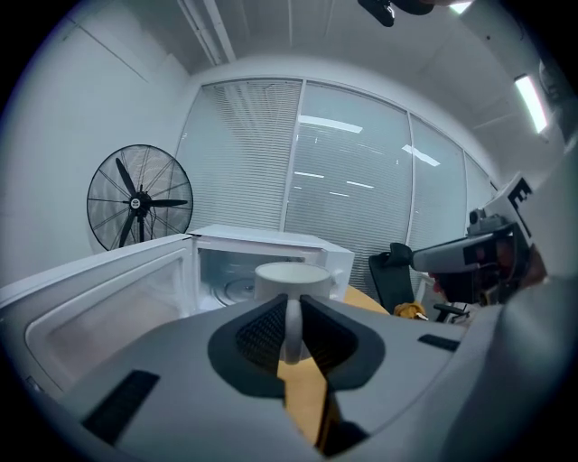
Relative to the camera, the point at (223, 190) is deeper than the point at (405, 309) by 0.328m.
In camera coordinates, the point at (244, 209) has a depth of 0.992m.
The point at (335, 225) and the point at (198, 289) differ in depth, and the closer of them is the point at (198, 289).
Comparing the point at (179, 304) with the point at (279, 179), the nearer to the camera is the point at (179, 304).
